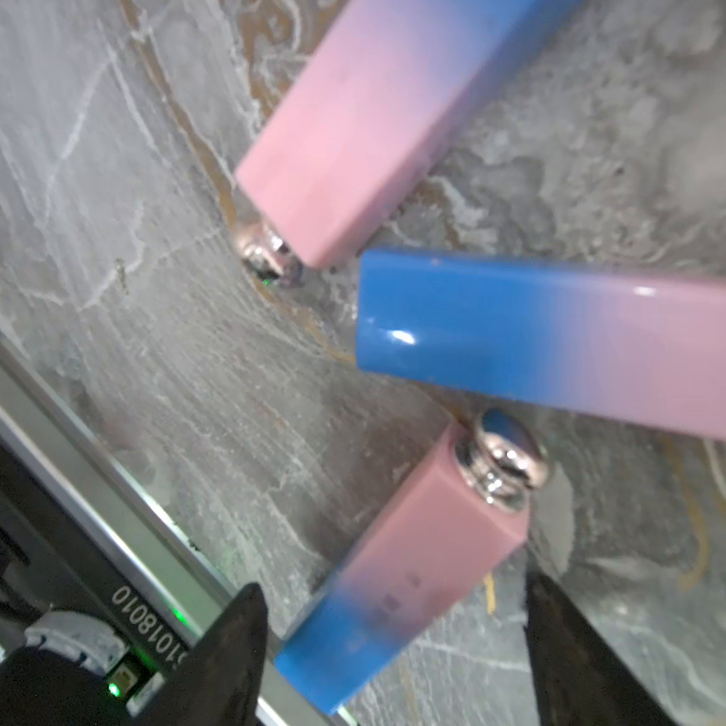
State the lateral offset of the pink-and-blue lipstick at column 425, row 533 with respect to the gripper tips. Right: 5 mm.
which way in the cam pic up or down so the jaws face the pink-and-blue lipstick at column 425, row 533 Up.
